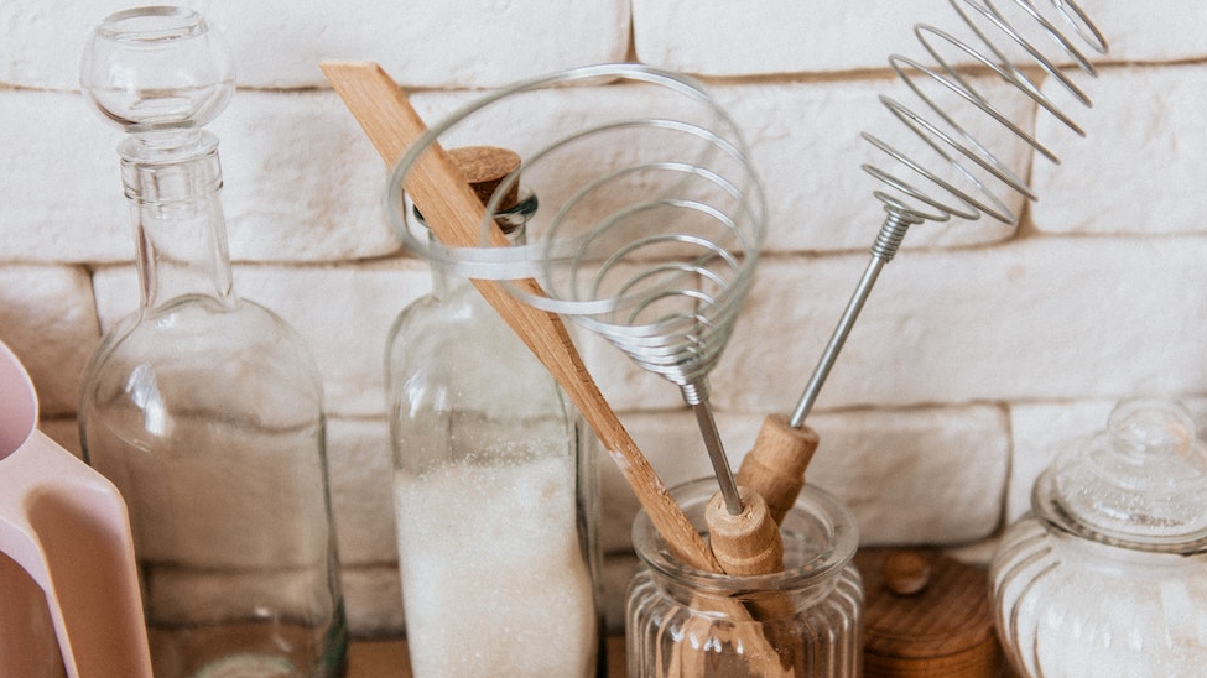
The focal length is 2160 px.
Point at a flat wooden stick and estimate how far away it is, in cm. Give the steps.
Position in the image: (525, 318)
Endpoints: (344, 61), (711, 569)
Span in pixels = sqrt((711 - 344)^2 + (569 - 61)^2) = 627 px
Real span: about 20.2 cm
Distance from the camera = focal length * real span / span in pixels = 2160 * 20.2 / 627 = 69.6 cm
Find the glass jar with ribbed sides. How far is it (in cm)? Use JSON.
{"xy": [1137, 585], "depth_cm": 75.2}
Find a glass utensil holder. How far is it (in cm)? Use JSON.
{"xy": [748, 669], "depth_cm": 75.5}
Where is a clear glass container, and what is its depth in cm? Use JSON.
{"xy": [212, 426], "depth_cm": 77.1}
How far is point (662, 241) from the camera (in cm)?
75.8
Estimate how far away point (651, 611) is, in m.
0.763
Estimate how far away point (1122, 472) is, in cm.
75.9
